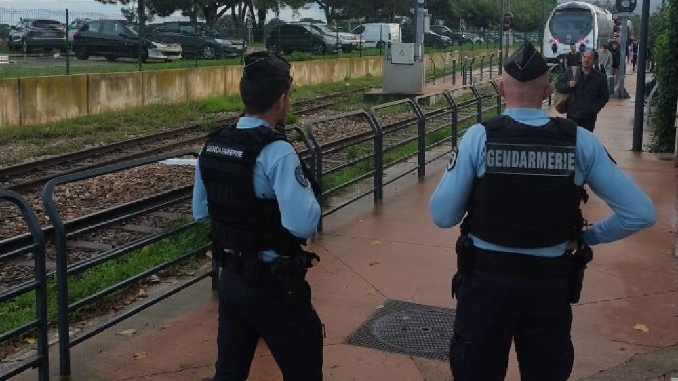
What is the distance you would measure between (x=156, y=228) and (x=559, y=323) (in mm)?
5328

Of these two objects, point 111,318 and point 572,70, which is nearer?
point 111,318

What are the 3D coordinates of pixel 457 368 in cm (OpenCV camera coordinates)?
(46, 69, 325)

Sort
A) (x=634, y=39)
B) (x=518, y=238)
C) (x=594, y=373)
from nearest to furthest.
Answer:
(x=518, y=238) < (x=594, y=373) < (x=634, y=39)

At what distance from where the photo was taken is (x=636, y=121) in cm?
1328

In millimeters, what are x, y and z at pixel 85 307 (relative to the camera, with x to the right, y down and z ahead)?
(-1813, 835, 5969)

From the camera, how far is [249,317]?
3238 millimetres

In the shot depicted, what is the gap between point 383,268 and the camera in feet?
22.0

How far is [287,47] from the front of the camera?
32.9 meters

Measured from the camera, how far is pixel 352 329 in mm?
5383

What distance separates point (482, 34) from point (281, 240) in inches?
2189

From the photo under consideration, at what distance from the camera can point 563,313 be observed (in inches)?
124

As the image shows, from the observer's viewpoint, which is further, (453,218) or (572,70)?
(572,70)

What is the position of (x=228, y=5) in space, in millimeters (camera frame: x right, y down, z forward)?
(-7808, -13094, 59250)

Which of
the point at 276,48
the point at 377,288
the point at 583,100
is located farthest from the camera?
the point at 276,48

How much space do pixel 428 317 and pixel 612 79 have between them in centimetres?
2164

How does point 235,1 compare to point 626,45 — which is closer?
point 626,45

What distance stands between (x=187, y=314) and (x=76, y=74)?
14.3 metres

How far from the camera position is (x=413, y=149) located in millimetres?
13336

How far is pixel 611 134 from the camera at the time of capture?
51.5ft

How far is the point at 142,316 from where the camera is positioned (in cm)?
562

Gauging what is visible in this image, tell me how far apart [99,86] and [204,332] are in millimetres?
15090

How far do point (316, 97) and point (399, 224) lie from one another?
17.0 m
